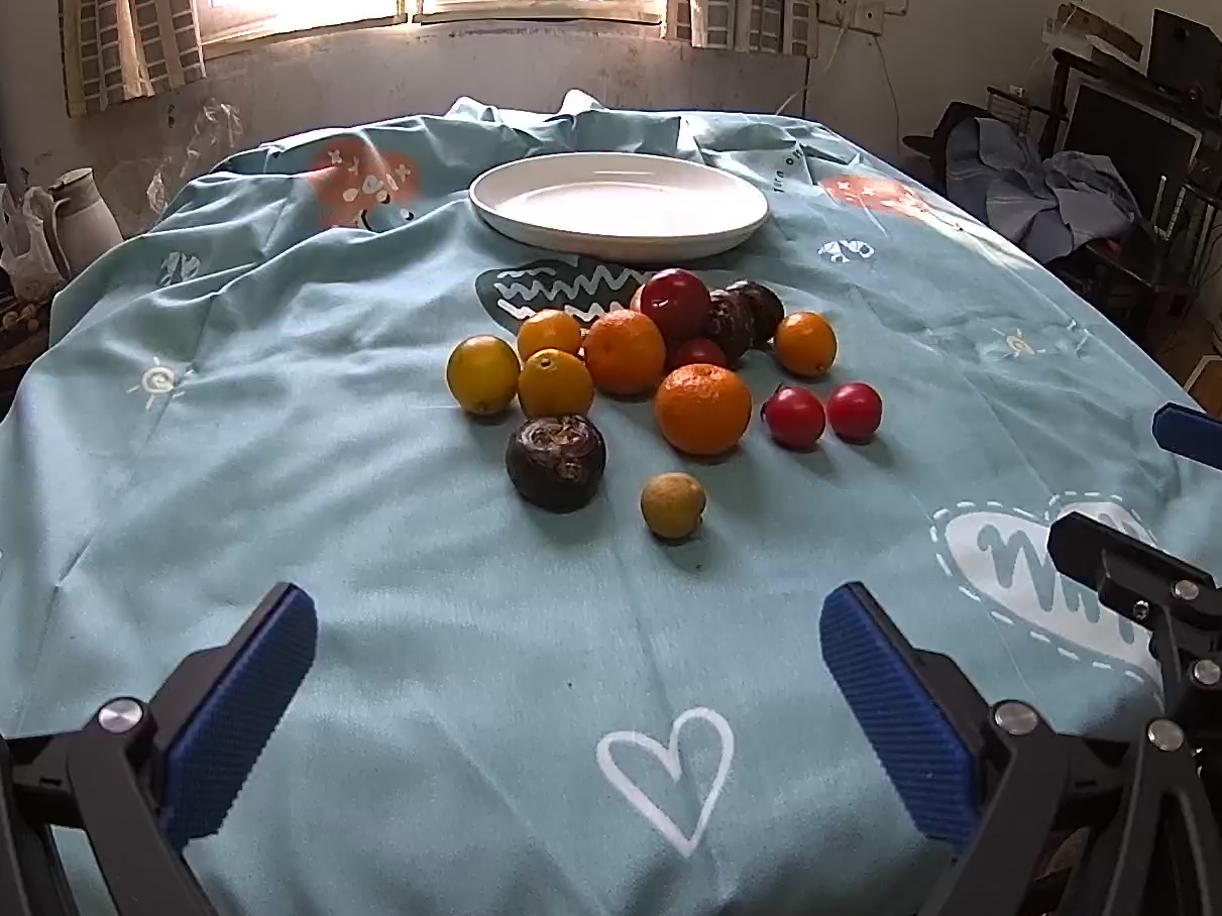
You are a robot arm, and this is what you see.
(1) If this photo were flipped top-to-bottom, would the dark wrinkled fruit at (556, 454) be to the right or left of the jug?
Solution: Right
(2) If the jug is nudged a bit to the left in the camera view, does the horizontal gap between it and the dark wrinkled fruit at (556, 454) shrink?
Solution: No
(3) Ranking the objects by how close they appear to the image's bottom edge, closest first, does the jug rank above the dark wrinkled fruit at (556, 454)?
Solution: No
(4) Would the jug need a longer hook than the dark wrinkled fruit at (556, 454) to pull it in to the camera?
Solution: Yes
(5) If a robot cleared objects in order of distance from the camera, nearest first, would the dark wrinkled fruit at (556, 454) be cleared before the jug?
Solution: Yes
